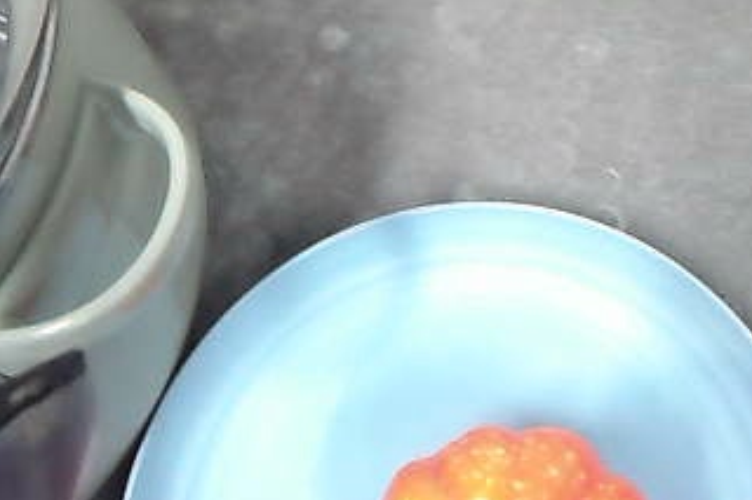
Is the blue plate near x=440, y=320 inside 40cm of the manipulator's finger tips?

Yes.

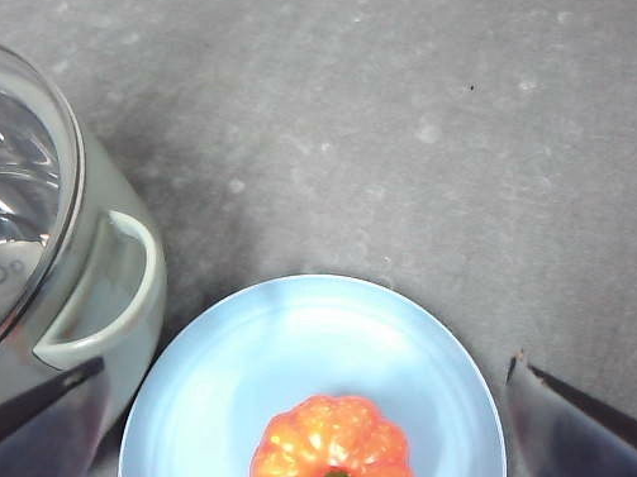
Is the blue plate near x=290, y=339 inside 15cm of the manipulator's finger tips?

No.

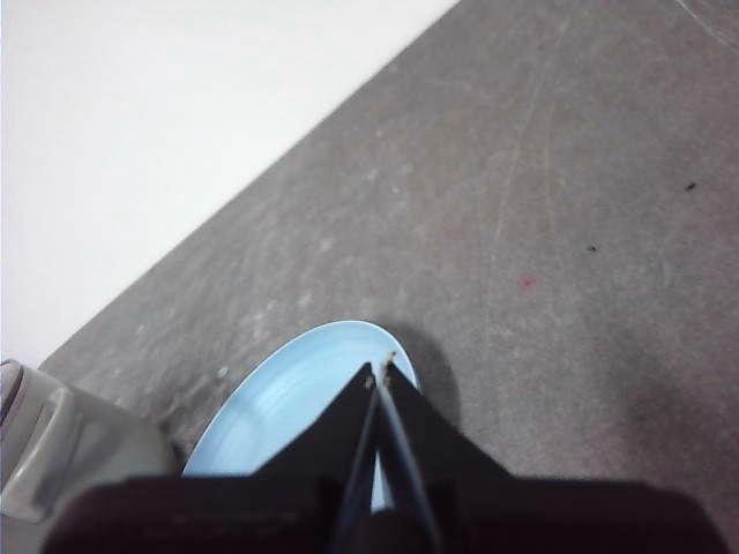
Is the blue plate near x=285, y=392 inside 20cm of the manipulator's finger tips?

No.

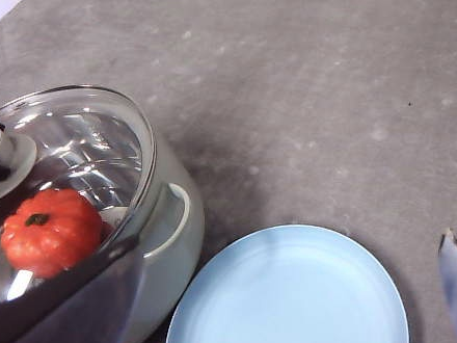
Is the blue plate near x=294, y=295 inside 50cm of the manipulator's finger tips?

Yes.

